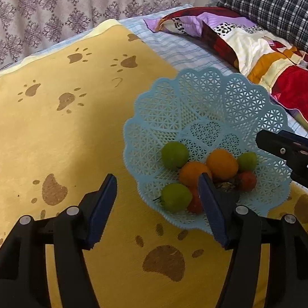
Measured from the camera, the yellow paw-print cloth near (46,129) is 9in away.
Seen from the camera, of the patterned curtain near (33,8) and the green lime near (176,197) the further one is the patterned curtain.
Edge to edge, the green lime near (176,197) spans 1in.
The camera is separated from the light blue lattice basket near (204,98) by 10in.
